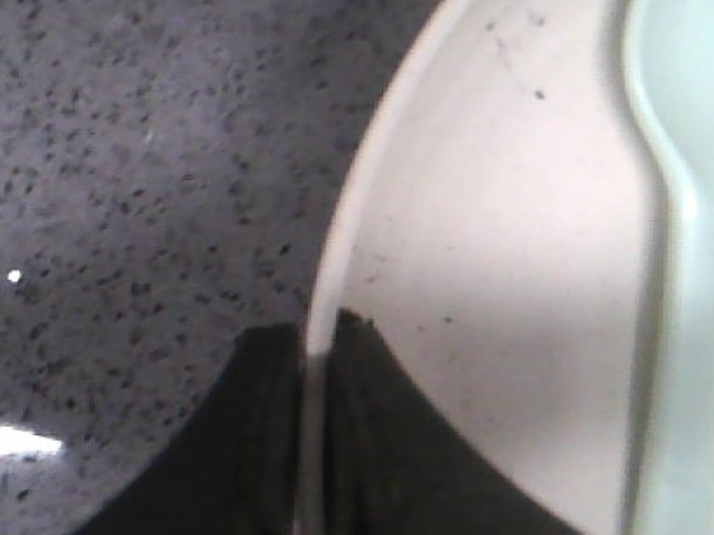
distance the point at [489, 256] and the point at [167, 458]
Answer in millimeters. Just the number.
89
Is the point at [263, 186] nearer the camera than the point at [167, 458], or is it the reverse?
point at [167, 458]
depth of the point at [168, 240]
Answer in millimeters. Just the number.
166
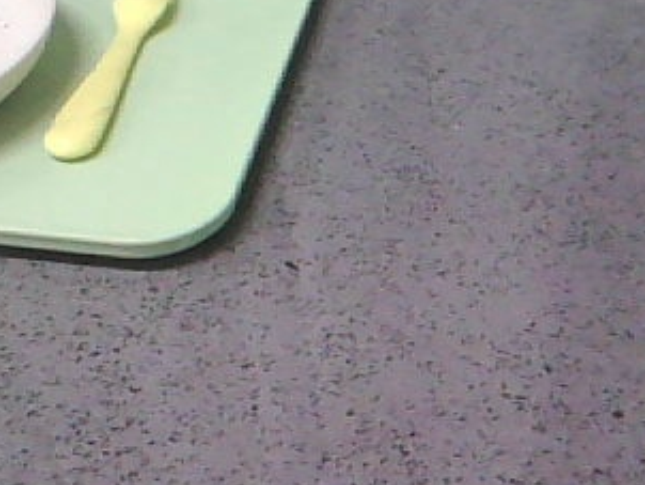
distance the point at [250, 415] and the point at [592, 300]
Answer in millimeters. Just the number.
127
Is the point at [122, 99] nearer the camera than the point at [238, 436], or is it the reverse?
point at [238, 436]
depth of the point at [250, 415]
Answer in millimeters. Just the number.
325
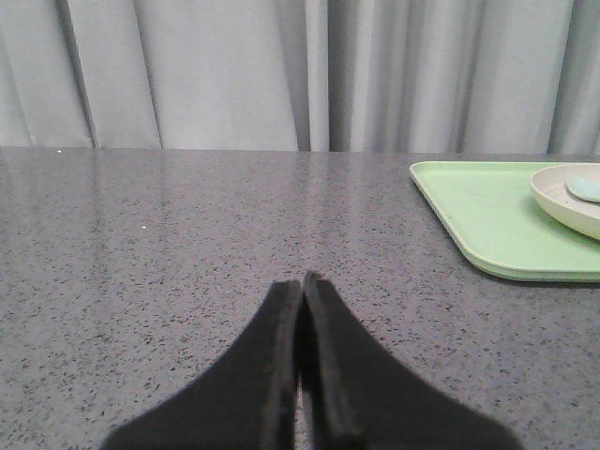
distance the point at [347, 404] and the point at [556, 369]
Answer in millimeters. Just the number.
218
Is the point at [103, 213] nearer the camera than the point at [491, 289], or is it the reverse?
point at [491, 289]
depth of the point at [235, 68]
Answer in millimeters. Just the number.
615
